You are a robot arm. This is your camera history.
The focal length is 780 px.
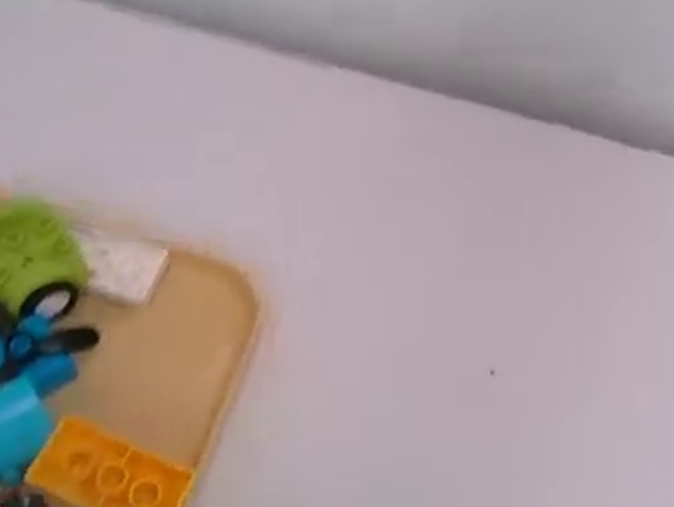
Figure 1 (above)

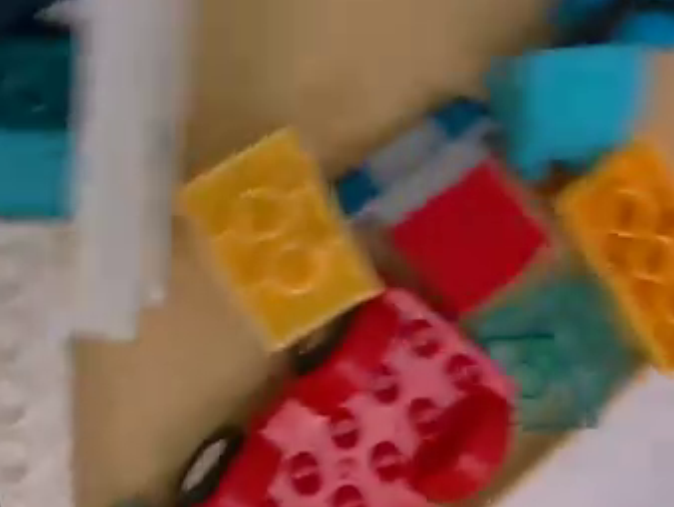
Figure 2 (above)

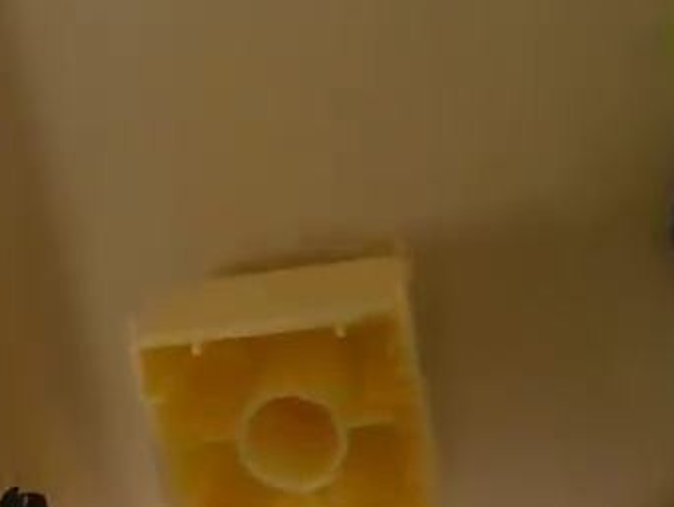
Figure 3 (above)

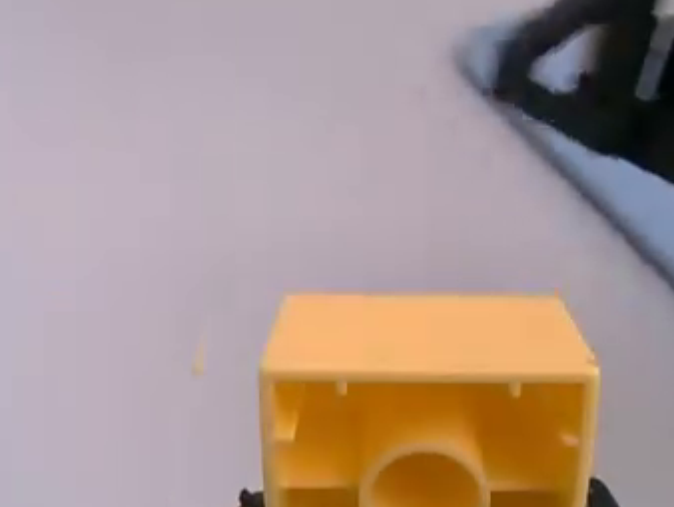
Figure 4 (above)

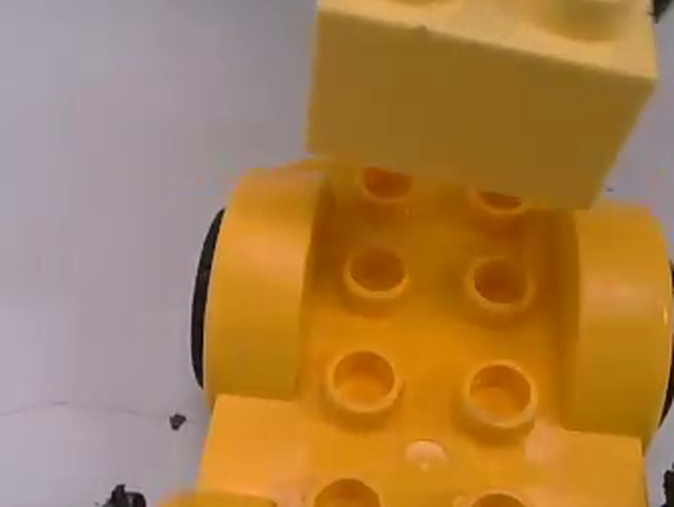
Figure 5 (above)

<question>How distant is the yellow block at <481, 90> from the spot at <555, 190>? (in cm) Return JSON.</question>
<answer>{"result_cm": 1.4}</answer>
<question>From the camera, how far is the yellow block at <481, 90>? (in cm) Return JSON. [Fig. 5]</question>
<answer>{"result_cm": 7.4}</answer>
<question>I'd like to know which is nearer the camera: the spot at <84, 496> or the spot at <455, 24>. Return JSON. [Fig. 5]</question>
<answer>{"result": "spot at <455, 24>"}</answer>
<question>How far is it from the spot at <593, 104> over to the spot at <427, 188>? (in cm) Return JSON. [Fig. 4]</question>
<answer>{"result_cm": 27.4}</answer>
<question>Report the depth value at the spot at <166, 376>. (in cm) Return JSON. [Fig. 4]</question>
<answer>{"result_cm": 34.1}</answer>
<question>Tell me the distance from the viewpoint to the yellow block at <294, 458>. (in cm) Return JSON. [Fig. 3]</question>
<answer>{"result_cm": 10.1}</answer>
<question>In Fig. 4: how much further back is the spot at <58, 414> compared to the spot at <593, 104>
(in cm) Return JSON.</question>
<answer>{"result_cm": 10.0}</answer>
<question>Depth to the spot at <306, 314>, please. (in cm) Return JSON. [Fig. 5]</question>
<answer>{"result_cm": 9.4}</answer>
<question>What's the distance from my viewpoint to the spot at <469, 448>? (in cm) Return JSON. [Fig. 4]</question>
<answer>{"result_cm": 7.8}</answer>
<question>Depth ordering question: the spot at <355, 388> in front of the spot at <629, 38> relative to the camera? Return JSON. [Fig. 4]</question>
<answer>{"result": true}</answer>
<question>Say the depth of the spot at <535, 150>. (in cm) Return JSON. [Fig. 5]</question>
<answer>{"result_cm": 7.7}</answer>
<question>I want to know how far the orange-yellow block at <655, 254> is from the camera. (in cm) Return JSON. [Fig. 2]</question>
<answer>{"result_cm": 21.5}</answer>
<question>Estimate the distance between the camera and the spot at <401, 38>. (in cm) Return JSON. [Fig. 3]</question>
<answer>{"result_cm": 10.3}</answer>
